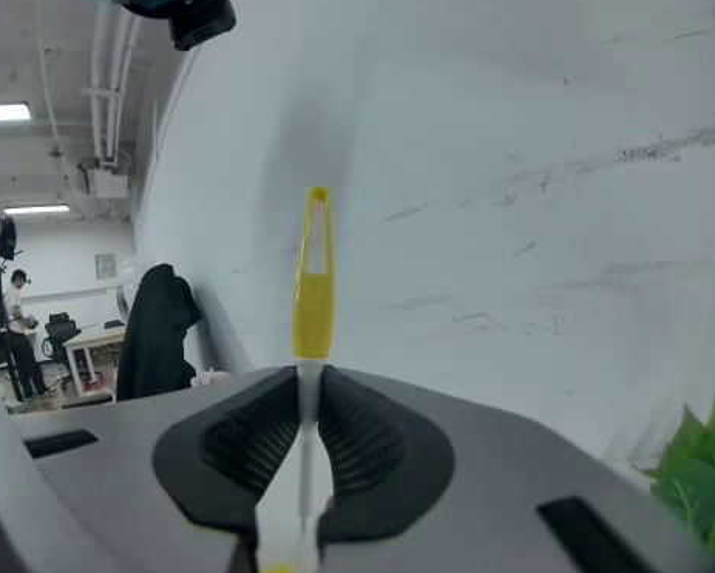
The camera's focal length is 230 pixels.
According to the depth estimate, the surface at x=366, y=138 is eleven inches from the camera.
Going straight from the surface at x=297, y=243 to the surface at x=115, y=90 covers ninety-six inches.
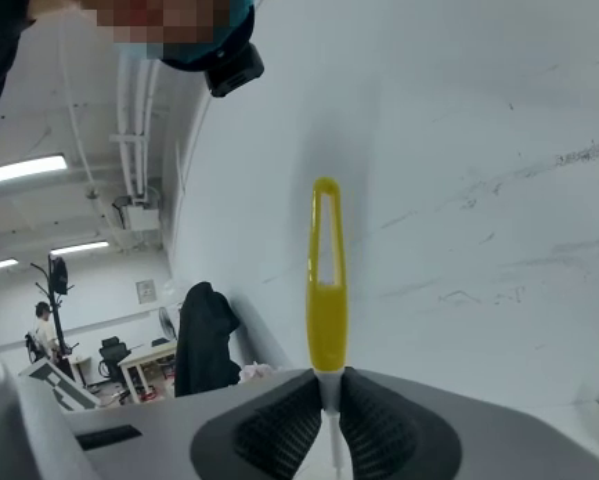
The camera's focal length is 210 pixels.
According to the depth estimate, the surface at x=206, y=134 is forty-seven inches from the camera.
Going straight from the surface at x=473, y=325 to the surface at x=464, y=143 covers ten inches.
